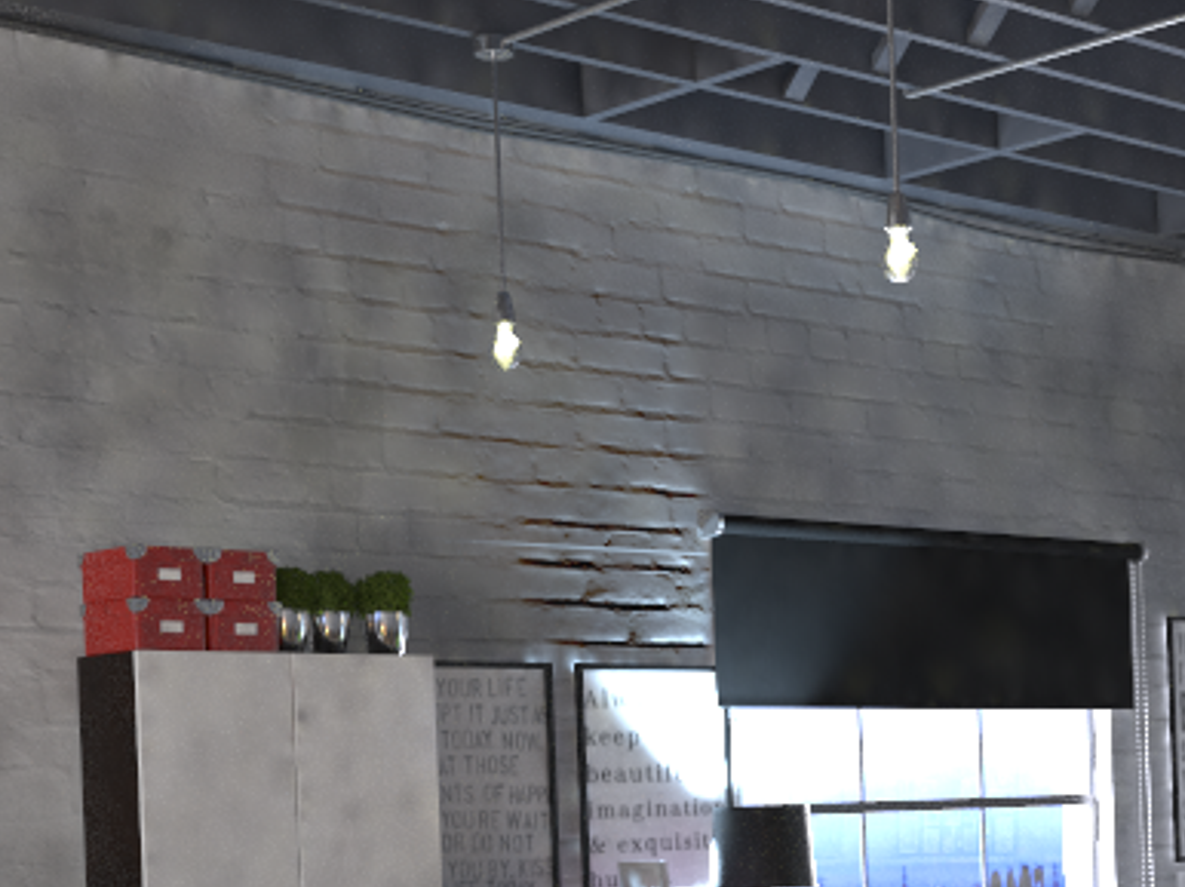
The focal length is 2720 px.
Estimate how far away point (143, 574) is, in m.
6.761
